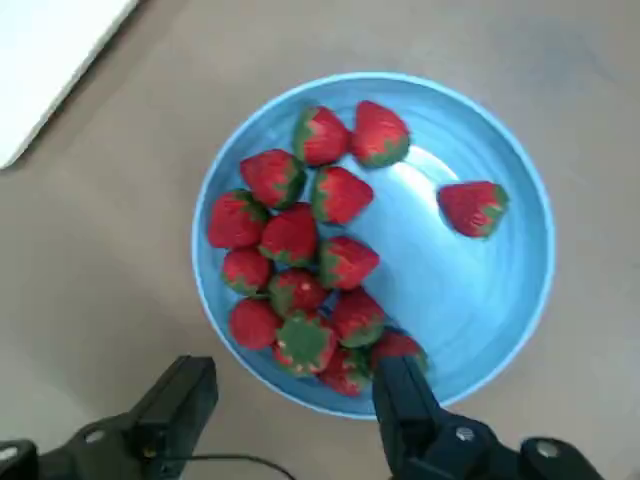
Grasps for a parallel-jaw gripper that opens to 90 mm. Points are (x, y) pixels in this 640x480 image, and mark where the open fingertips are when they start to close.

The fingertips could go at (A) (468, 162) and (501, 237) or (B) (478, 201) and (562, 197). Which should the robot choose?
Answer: A

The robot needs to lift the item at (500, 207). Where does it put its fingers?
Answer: [[474, 161], [475, 251]]

